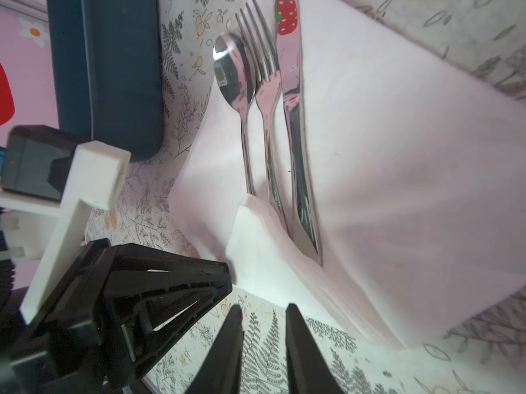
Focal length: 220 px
Query: For someone facing the lens head-on, which arm, right or left, could reach the napkin @ (446, 174) without crossing their body?
Result: Left
Query: To tow the napkin @ (446, 174) toward the nearer side edge of the picture, do you pull it left?
Result: No
